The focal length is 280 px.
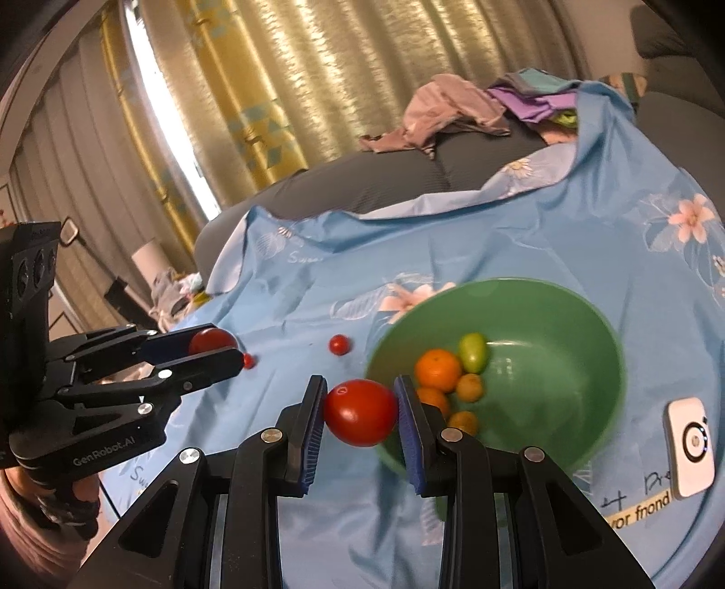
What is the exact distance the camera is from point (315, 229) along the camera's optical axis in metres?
0.617

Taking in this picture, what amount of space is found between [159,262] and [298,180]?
87.7 centimetres

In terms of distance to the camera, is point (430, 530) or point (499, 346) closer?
point (430, 530)

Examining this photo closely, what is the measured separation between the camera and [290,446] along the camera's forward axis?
0.075m

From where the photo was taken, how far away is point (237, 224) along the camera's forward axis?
70.2 centimetres

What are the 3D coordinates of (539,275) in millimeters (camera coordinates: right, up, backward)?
(255, 51, -338)

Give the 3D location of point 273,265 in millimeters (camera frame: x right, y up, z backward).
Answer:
(-218, 113, -664)

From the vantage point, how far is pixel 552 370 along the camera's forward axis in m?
0.215

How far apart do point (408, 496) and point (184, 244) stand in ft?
4.756

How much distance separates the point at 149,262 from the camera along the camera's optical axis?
1.013 metres

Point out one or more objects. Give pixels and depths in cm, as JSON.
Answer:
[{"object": "bright red tomato", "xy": [360, 411], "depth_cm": 9.9}]

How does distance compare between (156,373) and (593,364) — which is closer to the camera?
(156,373)

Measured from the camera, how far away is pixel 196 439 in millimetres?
305

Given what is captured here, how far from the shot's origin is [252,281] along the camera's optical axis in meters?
0.665

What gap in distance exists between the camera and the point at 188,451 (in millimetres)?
65

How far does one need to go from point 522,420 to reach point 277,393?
11.76 inches

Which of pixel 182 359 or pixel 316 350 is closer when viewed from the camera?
pixel 182 359

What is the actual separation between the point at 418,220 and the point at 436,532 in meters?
0.577
